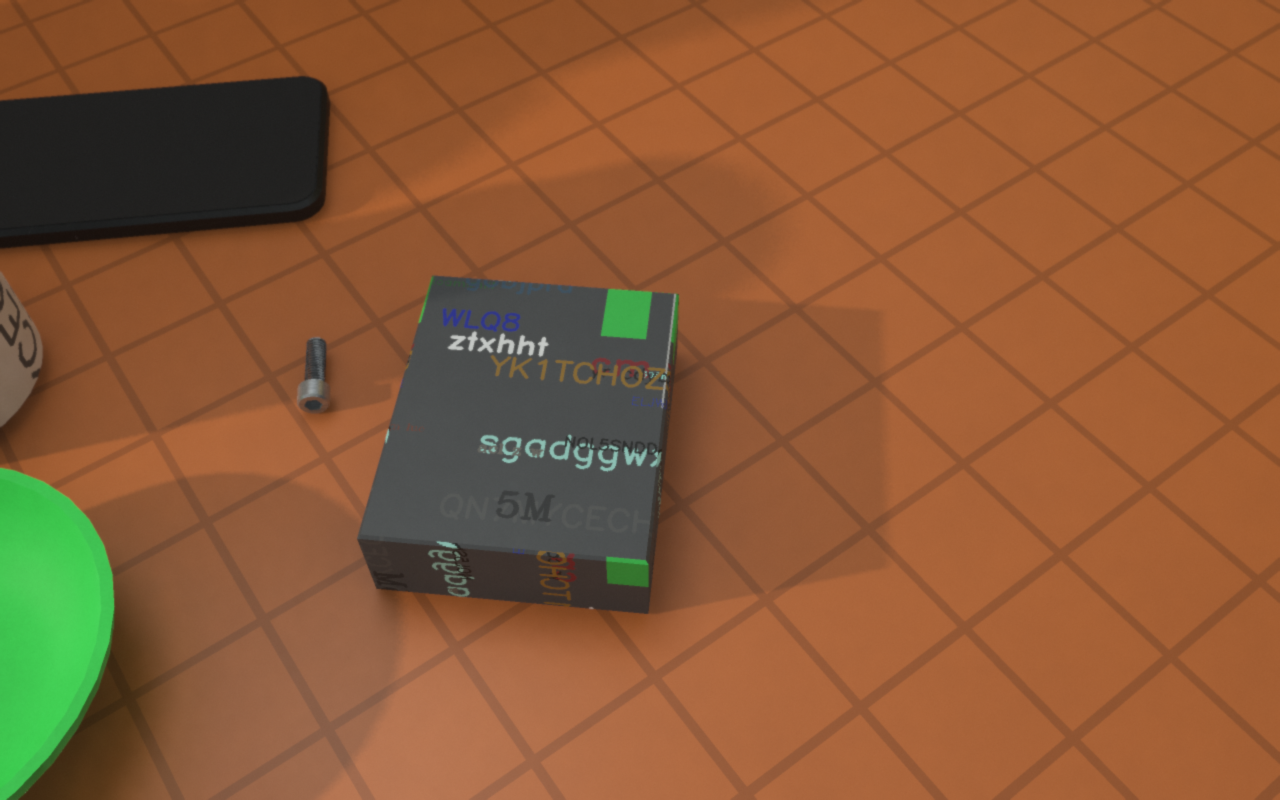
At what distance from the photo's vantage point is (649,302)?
33.0cm

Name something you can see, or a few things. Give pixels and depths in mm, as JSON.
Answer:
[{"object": "bolt", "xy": [314, 379], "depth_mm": 337}]

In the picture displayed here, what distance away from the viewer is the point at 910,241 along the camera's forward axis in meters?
0.382

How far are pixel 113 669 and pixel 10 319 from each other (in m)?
0.106

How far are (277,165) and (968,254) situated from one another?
0.231m

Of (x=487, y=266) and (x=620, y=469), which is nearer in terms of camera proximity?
(x=620, y=469)

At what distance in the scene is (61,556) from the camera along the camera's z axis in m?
0.296

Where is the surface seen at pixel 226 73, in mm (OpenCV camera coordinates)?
(-154, -122, 436)

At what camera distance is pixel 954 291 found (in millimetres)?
369

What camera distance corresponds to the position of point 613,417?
0.306m

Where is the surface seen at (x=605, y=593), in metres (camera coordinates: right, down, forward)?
(-0.009, 0.049, 0.295)

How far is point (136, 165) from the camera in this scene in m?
0.393

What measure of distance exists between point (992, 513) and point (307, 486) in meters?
0.189

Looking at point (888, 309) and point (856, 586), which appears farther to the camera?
point (888, 309)

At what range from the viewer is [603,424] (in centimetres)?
30.5

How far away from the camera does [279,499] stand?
1.062ft

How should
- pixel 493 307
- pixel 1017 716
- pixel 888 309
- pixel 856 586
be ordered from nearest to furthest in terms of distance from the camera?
pixel 1017 716, pixel 856 586, pixel 493 307, pixel 888 309

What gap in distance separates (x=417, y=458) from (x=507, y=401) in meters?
0.028
